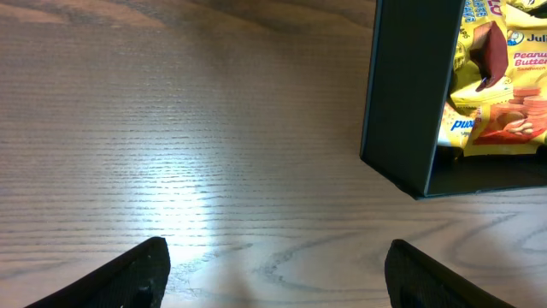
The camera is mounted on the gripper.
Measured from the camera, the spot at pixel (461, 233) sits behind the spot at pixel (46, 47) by 5in.
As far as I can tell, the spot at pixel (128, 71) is 8in from the camera.
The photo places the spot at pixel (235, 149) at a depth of 9in.
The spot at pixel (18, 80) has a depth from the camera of 7in.
